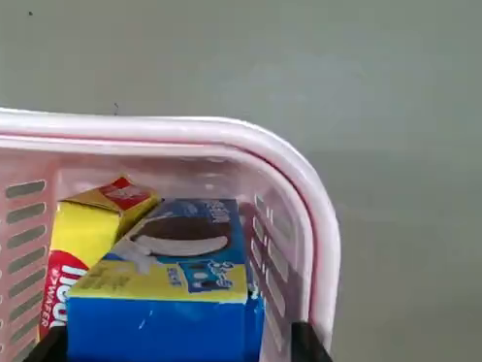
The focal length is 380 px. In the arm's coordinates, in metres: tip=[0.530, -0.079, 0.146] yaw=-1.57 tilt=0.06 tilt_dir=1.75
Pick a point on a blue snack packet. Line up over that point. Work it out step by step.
Blue snack packet: at (169, 341)
Going straight down, the gripper lands at: (184, 327)
Error right in the image ≈ -0.001 m
Error up in the image ≈ 0.012 m (as if seen from straight overhead; perspective puts the point's pixel below the landing spot)
Image right, in the arm's axes = (cos(yaw), sin(yaw)) = (cos(-1.57), sin(-1.57)) = (0.001, -1.000)
Image up, in the arm's axes = (-sin(yaw), cos(yaw)) = (1.000, 0.001)
Move = error right * image right + error up * image up = -0.001 * (0.001, -1.000) + 0.012 * (1.000, 0.001) = (0.012, 0.001) m
Target = tip + move = (0.530, -0.079) + (0.012, 0.001) = (0.542, -0.078) m
Distance to move = sqrt(0.012^2 + 0.001^2) = 0.012 m
Lined up already (within 0.02 m)? 0.012 < 0.02, so yes
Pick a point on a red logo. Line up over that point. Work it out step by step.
Red logo: at (60, 275)
Going straight down, the gripper lands at: (184, 327)
Error right in the image ≈ -0.075 m
Error up in the image ≈ 0.004 m
Image right, in the arm's axes = (cos(yaw), sin(yaw)) = (cos(-1.57), sin(-1.57)) = (0.001, -1.000)
Image up, in the arm's axes = (-sin(yaw), cos(yaw)) = (1.000, 0.001)
Move = error right * image right + error up * image up = -0.075 * (0.001, -1.000) + 0.004 * (1.000, 0.001) = (0.004, 0.075) m
Target = tip + move = (0.530, -0.079) + (0.004, 0.075) = (0.534, -0.004) m
Distance to move = sqrt(0.004^2 + 0.075^2) = 0.075 m
Lined up already (within 0.02 m)? 0.075 >= 0.02, so no
